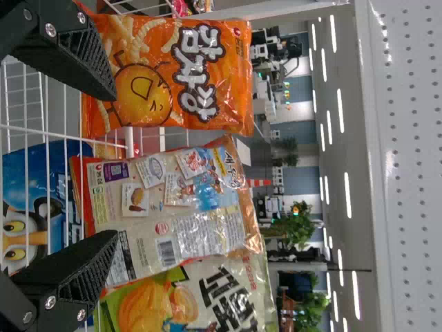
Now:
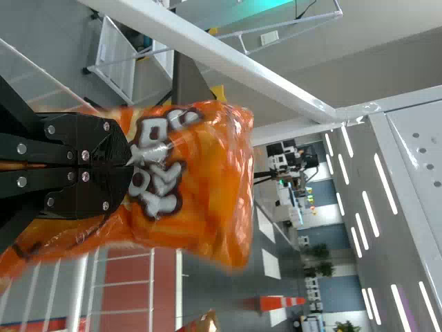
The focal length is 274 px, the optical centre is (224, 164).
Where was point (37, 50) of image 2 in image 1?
out of view
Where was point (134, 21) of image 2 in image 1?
out of view
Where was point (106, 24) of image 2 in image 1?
out of view
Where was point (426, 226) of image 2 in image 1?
[372, 79]
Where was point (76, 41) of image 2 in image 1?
out of view
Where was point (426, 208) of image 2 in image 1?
[375, 68]
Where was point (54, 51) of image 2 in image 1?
out of view
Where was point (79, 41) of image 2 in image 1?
out of view
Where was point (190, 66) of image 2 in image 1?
out of view
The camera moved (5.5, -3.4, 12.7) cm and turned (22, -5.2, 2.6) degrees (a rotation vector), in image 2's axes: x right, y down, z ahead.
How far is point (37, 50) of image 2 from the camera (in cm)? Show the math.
In image 1: out of view, so can't triangulate
Depth by eye: about 146.8 cm
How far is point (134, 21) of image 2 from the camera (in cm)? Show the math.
In image 1: out of view, so can't triangulate
Depth by eye: about 16.7 cm
